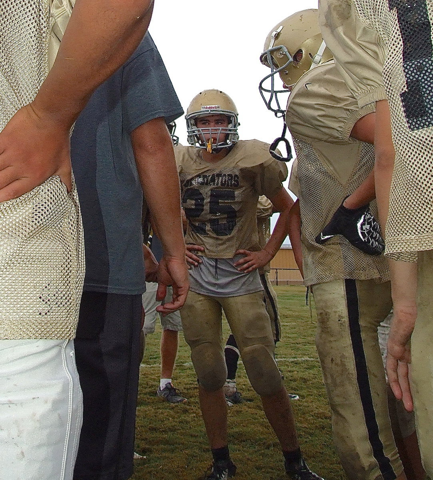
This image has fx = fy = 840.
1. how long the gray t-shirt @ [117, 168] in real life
roughly 65 cm
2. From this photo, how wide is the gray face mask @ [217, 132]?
roughly 19 cm
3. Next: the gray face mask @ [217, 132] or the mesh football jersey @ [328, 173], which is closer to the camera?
the mesh football jersey
